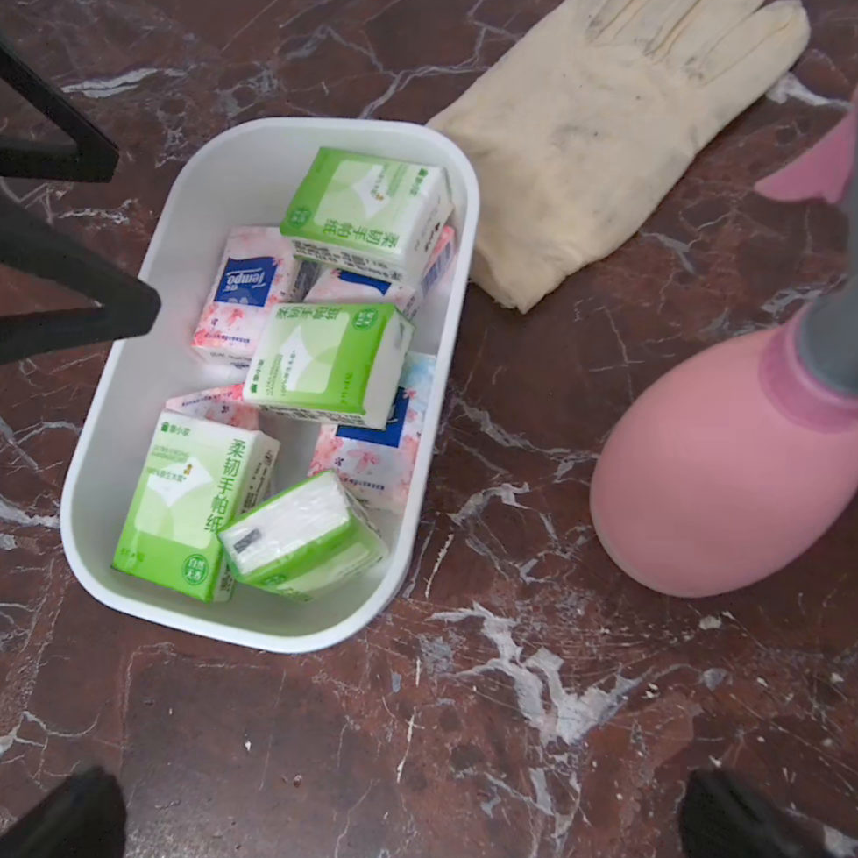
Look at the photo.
Query: What's the distance from the claw tips to the pink spray bottle seen at (737,470) in cm? No need to be exact. Digits only.
Result: 14
